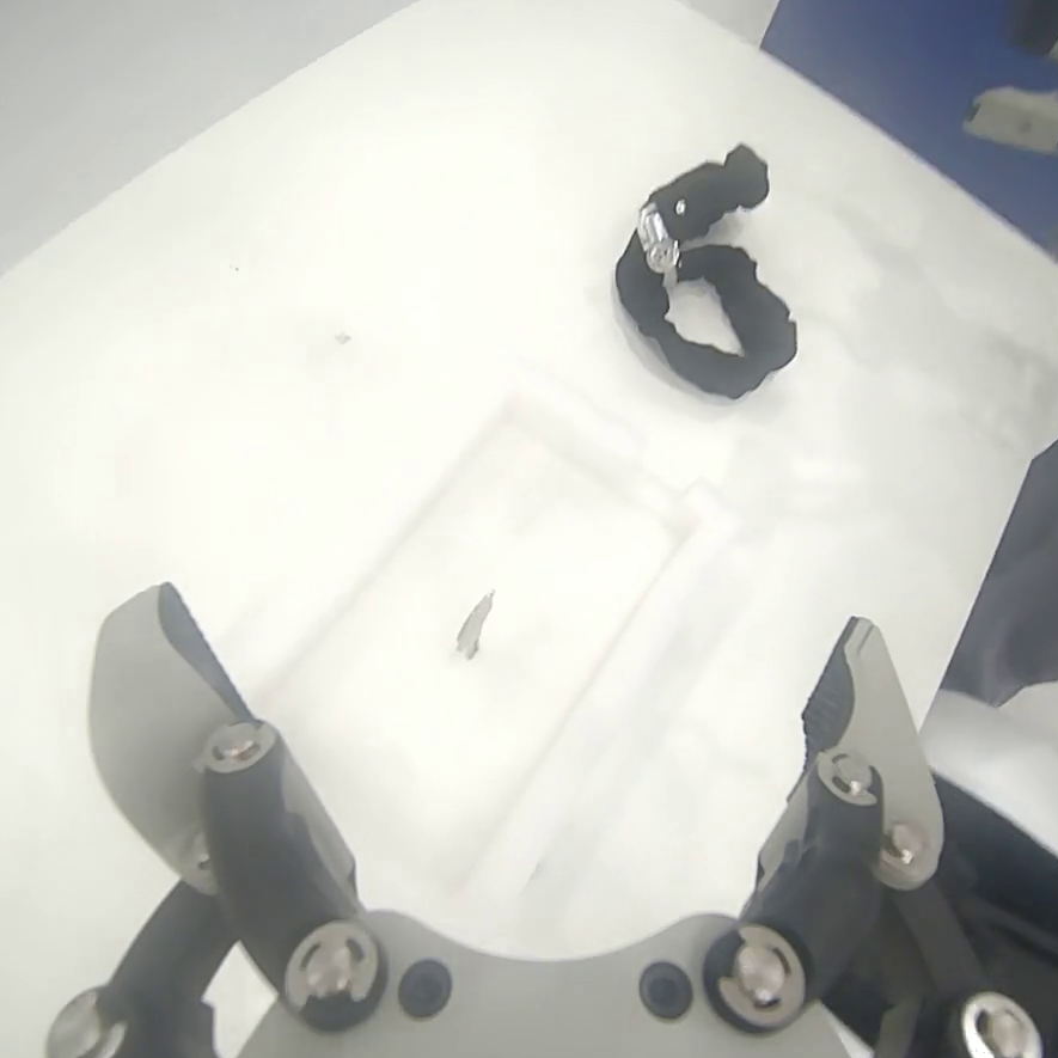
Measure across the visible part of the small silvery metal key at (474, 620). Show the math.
Real size ≈ 3.1 cm
Edge pixels: (463, 655), (482, 598)
Size in pixels = √((482 - 463)² + (655 - 598)²) = 60 px
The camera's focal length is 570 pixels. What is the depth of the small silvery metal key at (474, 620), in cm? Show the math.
Depth = focal length × real size / size in pixels = 570 × 3.1 / 60 = 29.4 cm
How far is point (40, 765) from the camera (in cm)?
25.9
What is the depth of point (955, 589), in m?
0.36
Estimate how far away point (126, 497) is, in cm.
29.7
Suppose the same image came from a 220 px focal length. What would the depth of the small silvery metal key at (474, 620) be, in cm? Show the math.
Depth = focal length × real size / size in pixels = 220 × 3.1 / 60 = 11.4 cm
